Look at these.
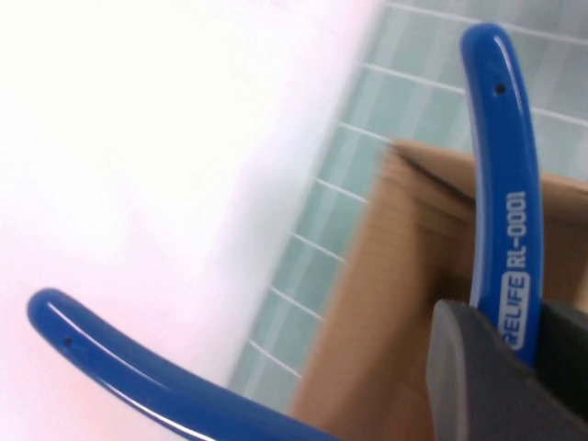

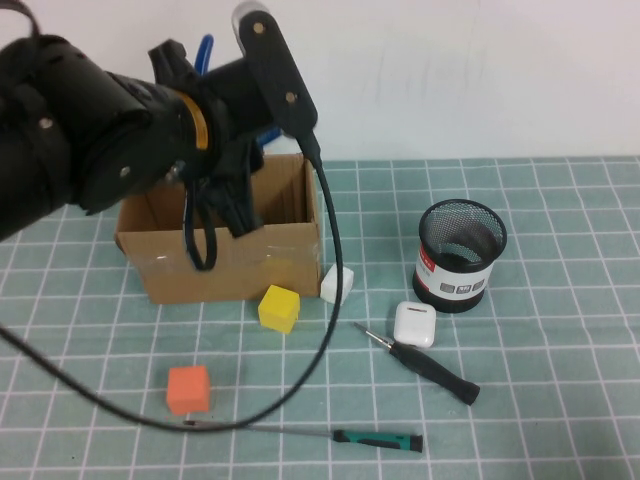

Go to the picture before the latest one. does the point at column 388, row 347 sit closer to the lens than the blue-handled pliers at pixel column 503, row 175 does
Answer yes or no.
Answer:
no
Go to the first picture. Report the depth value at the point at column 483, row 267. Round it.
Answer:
11 centimeters
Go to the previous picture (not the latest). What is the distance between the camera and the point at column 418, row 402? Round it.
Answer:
37 centimeters
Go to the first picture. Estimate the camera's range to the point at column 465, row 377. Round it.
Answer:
8 centimeters
